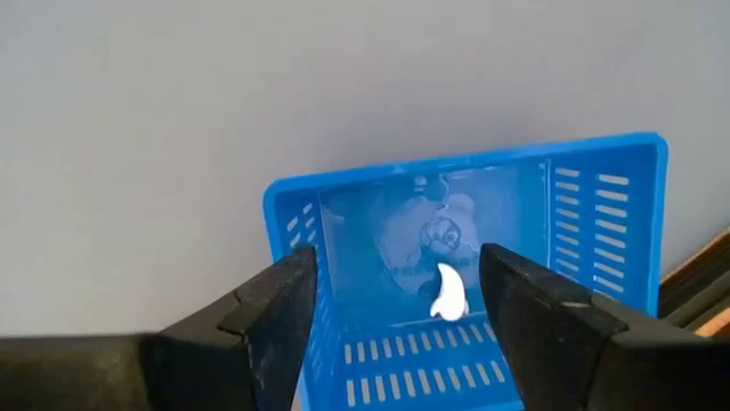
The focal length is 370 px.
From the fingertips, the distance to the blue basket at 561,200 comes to 4.9 inches.
